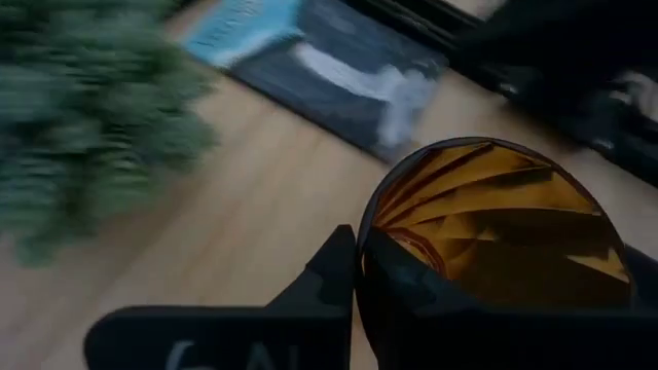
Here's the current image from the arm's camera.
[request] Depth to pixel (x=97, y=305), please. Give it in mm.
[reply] 197 mm
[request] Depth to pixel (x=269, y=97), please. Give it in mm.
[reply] 292 mm
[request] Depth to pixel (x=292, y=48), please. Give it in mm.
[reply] 317 mm
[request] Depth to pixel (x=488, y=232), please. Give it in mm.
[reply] 136 mm
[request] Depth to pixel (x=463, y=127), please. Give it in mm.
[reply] 326 mm
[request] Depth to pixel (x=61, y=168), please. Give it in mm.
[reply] 126 mm
